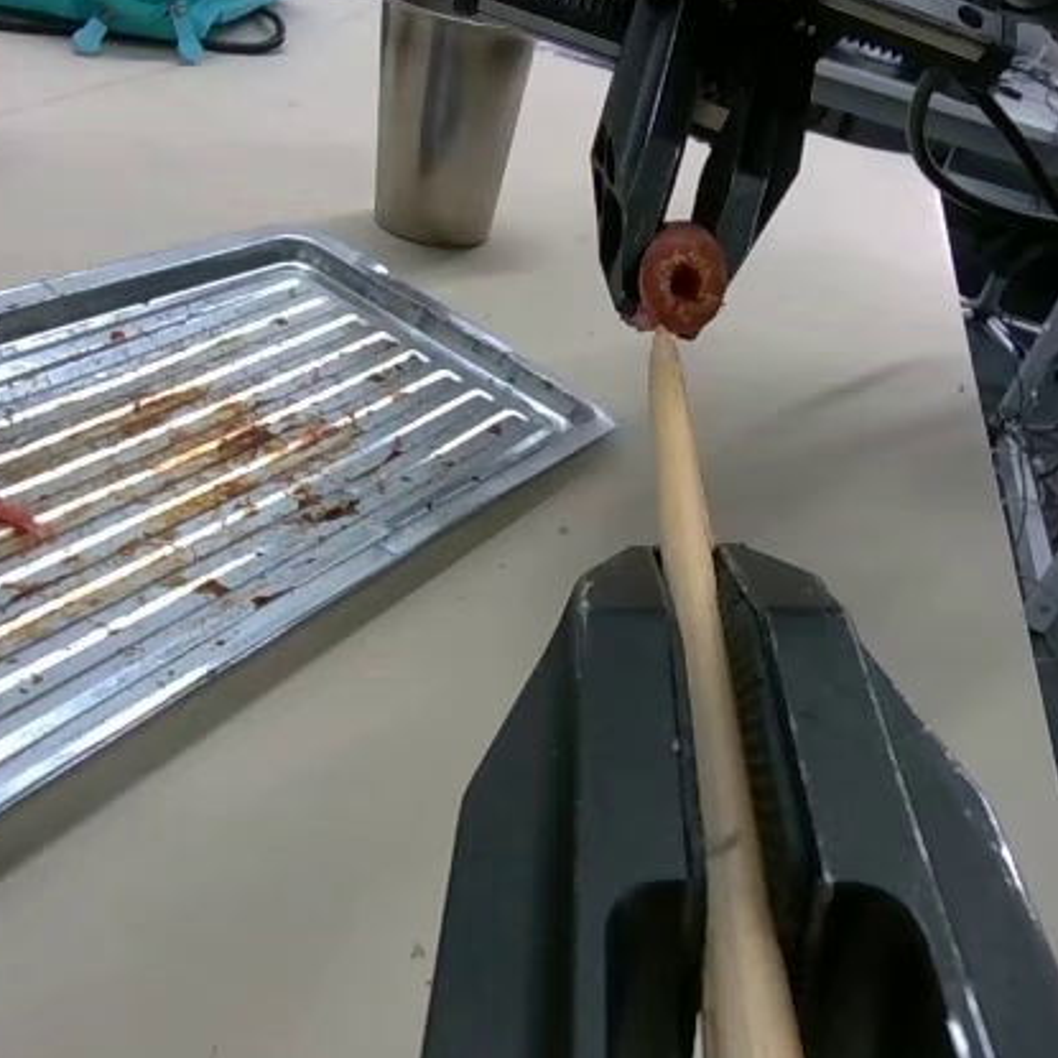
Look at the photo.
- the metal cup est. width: 2.1 in
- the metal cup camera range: 14.9 in
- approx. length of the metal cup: 3.6 in
